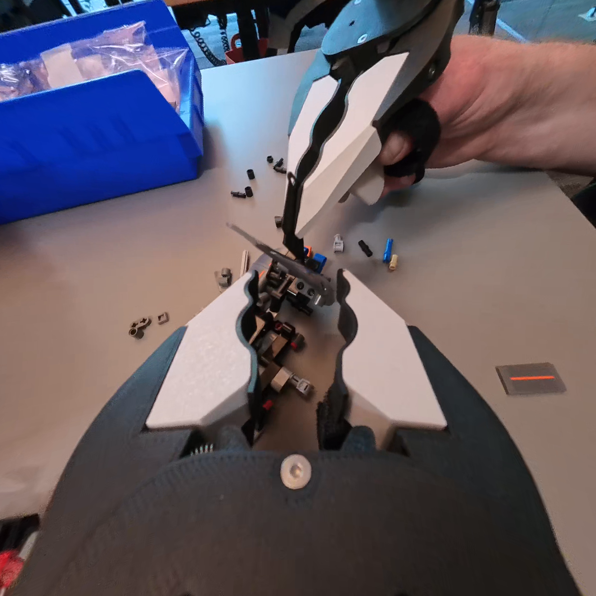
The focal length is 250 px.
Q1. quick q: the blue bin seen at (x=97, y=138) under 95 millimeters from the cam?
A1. No

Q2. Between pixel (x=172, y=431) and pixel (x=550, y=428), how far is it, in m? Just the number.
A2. 0.195

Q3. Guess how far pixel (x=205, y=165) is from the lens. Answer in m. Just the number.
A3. 0.299

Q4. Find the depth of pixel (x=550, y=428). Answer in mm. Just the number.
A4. 141

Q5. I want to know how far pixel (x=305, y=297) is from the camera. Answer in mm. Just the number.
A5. 170

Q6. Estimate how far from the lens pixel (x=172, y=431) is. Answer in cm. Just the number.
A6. 6.0

